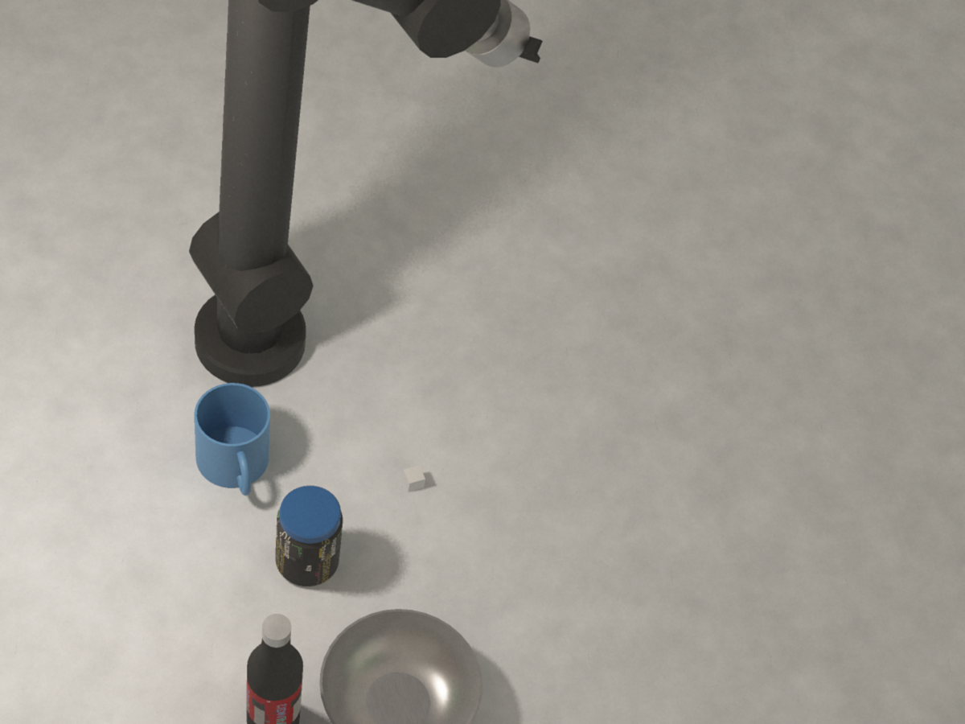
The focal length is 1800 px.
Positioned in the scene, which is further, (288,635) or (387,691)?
(387,691)

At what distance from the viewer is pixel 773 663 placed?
2144mm

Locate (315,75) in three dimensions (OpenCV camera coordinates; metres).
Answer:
(-0.242, -0.415, 2.603)

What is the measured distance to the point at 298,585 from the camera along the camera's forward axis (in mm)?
2126

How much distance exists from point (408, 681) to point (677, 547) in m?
0.38

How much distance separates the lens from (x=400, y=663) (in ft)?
6.84

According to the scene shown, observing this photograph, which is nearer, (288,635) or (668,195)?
(288,635)

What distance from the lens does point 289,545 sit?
2058 millimetres

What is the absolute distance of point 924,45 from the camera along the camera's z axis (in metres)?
2.78

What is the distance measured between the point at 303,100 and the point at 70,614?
0.86m

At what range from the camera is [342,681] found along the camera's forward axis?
205.0 centimetres

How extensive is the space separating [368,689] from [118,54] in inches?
41.14

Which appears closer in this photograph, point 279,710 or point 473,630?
point 279,710

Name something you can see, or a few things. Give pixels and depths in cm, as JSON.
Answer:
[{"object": "mug", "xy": [232, 425], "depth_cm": 224.2}]

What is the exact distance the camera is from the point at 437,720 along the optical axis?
2049mm

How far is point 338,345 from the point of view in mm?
2337

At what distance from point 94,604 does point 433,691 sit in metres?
0.41

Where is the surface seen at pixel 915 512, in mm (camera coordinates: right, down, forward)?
(551, 192, 2289)
